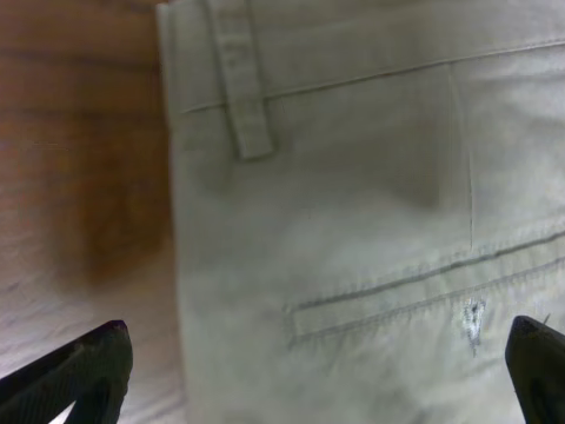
Q: how far from the welt pocket @ (x=307, y=322) are the gripper tips right now
I need it in metres.
A: roughly 0.047 metres
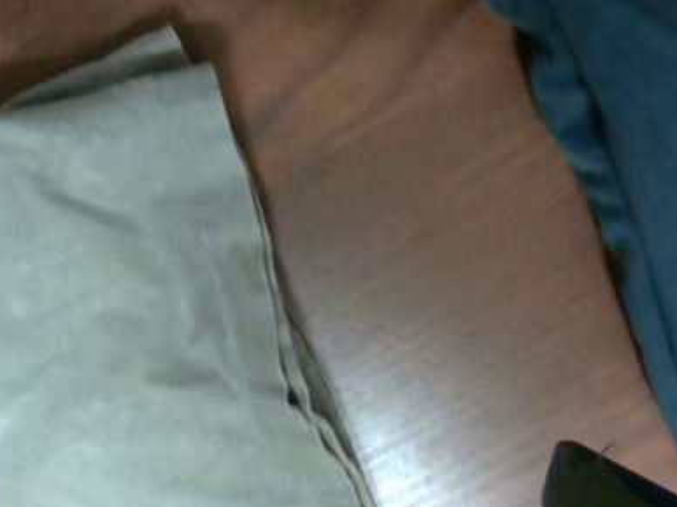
Q: how far from the navy garment @ (x=676, y=55) are the gripper tips right now
I need it in metres.
A: roughly 0.182 metres
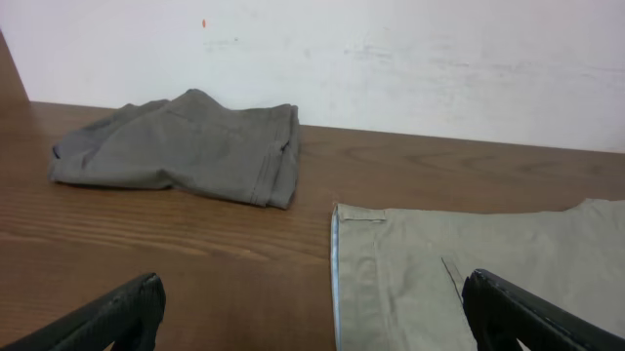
Q: how far from the khaki fabric @ (x=554, y=252) are the gripper tips right now
I need it in metres.
A: roughly 0.387 metres
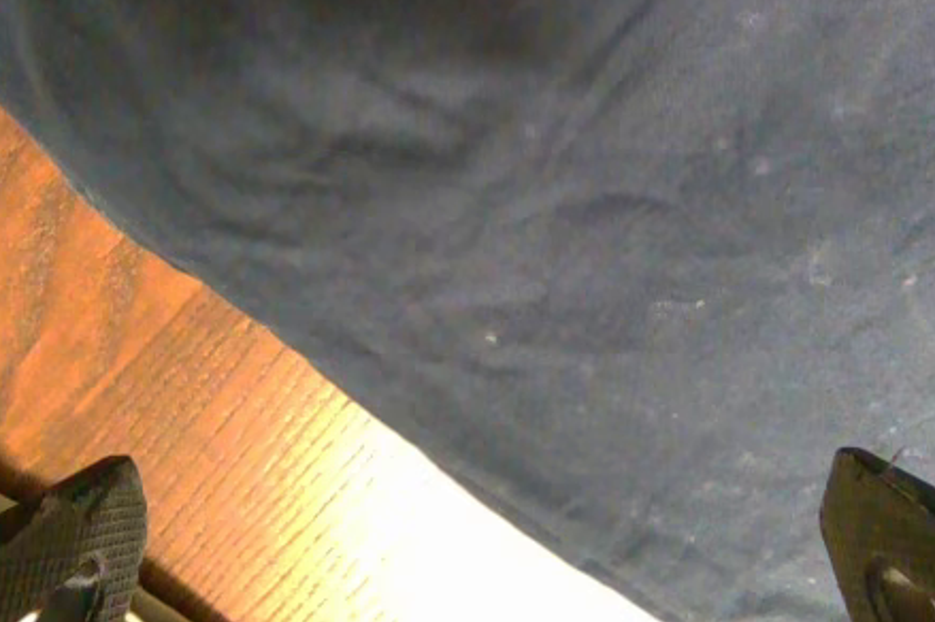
Q: how far from the navy garment @ (x=657, y=160) are the gripper tips right now
I need it in metres.
A: roughly 0.114 metres
